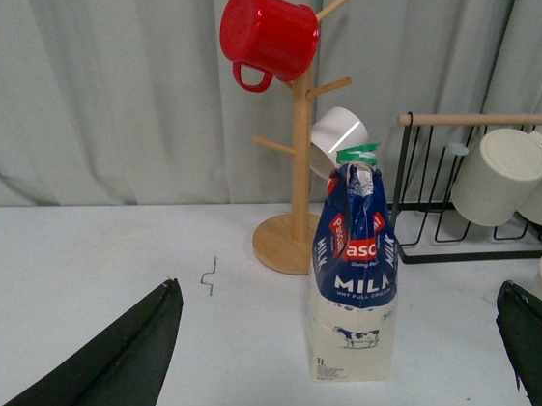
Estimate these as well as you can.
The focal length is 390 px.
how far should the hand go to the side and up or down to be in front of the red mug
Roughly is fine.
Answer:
left by 3 centimeters, up by 3 centimeters
